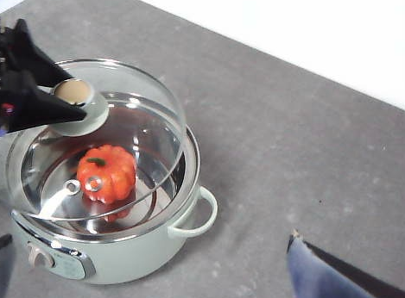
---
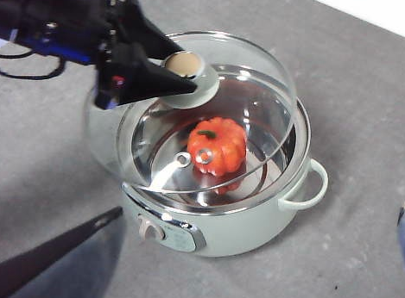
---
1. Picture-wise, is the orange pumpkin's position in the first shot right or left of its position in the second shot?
left
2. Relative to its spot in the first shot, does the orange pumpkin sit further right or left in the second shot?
right
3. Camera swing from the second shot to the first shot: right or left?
right
